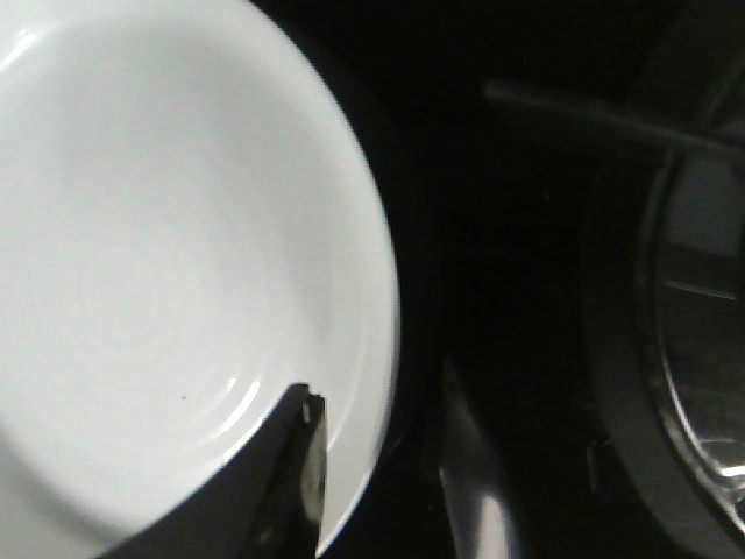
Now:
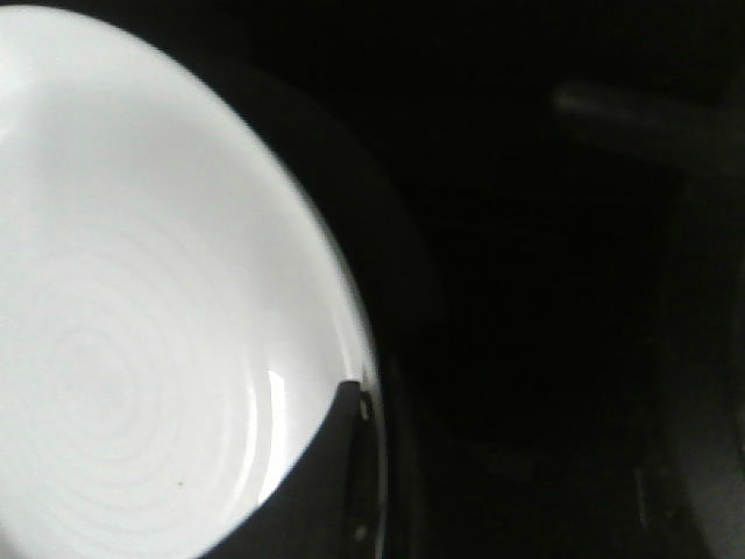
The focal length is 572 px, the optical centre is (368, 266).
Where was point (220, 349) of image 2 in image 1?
[209, 315]
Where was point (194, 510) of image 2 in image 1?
[182, 463]
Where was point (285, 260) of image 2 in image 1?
[270, 233]
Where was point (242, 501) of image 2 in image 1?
[227, 450]
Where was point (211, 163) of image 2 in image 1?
[204, 148]
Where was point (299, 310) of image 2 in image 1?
[282, 278]
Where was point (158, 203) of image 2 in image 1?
[155, 184]
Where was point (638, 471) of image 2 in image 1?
[571, 411]
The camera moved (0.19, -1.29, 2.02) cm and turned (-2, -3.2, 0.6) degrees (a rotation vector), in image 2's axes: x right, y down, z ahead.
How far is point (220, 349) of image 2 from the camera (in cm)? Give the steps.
Match in image 1: (209, 315)
Lens distortion: small
Corrected for the turn = (209, 315) rotated by (2, 3.2, -0.6) degrees = (244, 296)
Parallax in y = 296 − 349 = -53 px
Pixels from centre = 296 − 266 = 30 px
Depth = (focal length × move down − pixels from centre × move ahead) ÷ parallax = (572 × (-1.29) − 30 × 2.02) ÷ (-53) = (-737.88 − 60.6) ÷ (-53) = -798.48 ÷ (-53) = 15.1 cm
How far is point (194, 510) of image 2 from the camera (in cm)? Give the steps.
Match in image 1: (182, 463)
Lens distortion: small
Corrected for the turn = (182, 463) rotated by (2, 3.2, -0.6) degrees = (220, 440)
Parallax in y = 440 − 510 = -70 px
Pixels from centre = 440 − 266 = 174 px
Depth = (focal length × move down − pixels from centre × move ahead) ÷ parallax = (572 × (-1.29) − 174 × 2.02) ÷ (-70) = (-737.88 − 351.48) ÷ (-70) = -1089.36 ÷ (-70) = 15.6 cm
